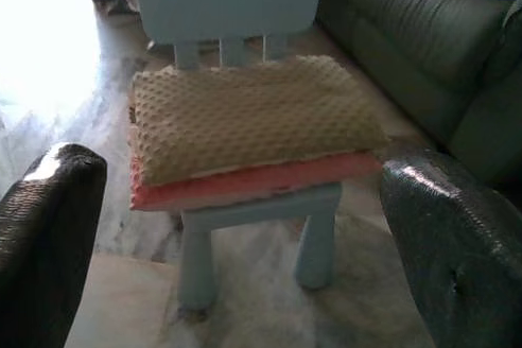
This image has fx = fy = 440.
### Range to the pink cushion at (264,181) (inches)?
It's roughly 28.1in from the lens.

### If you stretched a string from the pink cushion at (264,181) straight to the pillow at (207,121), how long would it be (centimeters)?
The distance is about 13.9cm.

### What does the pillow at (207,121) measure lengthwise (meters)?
Around 0.413m long.

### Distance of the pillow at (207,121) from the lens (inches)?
Depth: 28.9in.

